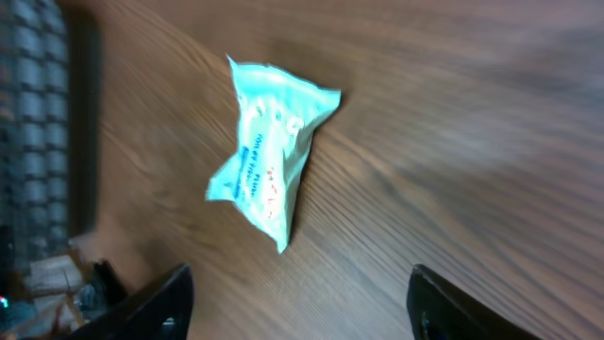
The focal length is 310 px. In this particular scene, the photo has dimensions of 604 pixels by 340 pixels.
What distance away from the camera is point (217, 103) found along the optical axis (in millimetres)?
277

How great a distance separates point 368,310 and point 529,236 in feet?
0.365

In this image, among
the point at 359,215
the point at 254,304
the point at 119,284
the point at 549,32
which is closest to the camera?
the point at 549,32

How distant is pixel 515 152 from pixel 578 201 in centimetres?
3.4

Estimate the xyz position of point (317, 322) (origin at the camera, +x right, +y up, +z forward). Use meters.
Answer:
(0.014, -0.121, 0.241)

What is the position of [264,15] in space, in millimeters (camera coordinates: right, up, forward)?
(-27, 118, 236)

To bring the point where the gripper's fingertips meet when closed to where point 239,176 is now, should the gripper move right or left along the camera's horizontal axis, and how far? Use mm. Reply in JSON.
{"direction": "left", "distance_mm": 45}

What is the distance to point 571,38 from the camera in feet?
0.452

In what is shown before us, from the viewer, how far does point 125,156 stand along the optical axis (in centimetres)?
39.0

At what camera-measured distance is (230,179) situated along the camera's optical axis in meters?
0.242

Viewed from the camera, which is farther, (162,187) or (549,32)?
(162,187)

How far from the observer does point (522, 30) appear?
0.483ft

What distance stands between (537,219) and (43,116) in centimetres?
49.1

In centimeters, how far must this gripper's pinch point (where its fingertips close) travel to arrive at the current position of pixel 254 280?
19.8

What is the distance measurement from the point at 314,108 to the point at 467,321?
0.146m

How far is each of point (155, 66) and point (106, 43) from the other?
11.7cm

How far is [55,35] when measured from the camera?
0.354 m

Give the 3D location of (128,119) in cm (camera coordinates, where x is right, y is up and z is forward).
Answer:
(-20.9, 6.1, 37.4)

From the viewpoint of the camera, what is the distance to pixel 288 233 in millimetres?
233

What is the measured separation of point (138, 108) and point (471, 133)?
0.346 m

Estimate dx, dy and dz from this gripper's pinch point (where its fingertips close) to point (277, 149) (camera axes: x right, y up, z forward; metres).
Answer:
(-0.014, 0.047, 0.108)

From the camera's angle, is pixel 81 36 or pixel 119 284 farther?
pixel 119 284

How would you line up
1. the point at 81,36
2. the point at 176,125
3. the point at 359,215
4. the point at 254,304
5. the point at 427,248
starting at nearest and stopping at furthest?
the point at 427,248
the point at 359,215
the point at 254,304
the point at 176,125
the point at 81,36

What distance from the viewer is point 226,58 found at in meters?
0.265

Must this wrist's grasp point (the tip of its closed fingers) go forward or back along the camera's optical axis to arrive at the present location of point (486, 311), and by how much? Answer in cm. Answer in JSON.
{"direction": "back", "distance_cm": 3.0}

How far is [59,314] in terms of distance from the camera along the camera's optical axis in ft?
1.289
